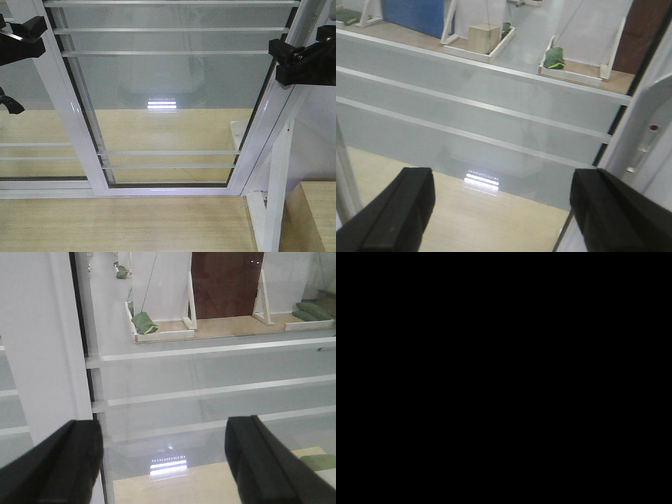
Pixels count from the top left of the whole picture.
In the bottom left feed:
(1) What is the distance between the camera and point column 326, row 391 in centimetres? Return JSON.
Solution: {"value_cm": 43.0}
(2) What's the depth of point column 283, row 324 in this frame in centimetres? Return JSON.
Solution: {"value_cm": 37.9}
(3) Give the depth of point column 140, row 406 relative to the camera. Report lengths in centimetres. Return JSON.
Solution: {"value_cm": 38.2}
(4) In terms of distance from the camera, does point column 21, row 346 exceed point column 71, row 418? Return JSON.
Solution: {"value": false}
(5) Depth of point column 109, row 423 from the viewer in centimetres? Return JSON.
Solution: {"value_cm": 36.9}
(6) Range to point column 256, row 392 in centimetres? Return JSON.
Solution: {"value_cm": 40.4}
